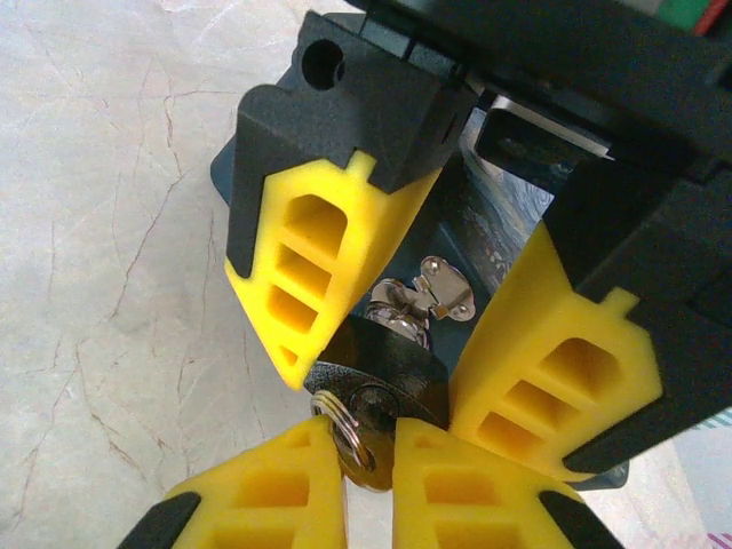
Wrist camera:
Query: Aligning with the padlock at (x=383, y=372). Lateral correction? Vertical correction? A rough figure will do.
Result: 3 mm to the right; 17 mm up
